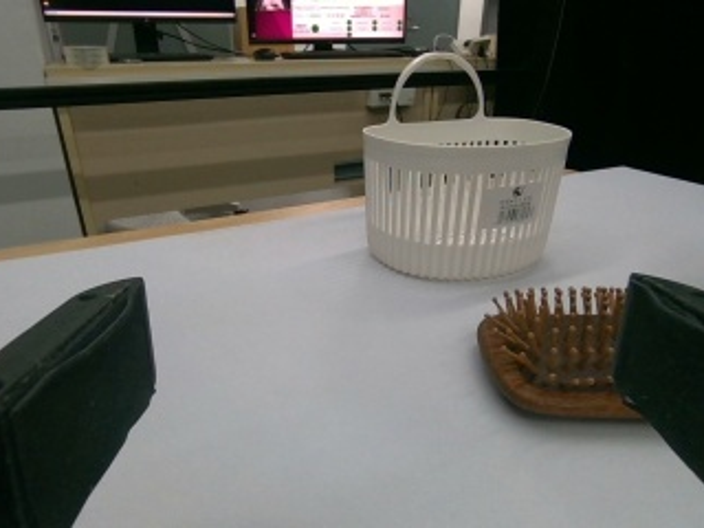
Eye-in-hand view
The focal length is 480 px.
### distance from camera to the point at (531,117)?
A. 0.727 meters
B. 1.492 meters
B.

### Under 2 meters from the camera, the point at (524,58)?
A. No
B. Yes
B.

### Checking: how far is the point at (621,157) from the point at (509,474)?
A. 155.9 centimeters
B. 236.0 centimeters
A.

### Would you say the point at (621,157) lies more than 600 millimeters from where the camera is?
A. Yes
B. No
A.

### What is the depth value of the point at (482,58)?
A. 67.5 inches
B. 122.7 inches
A.

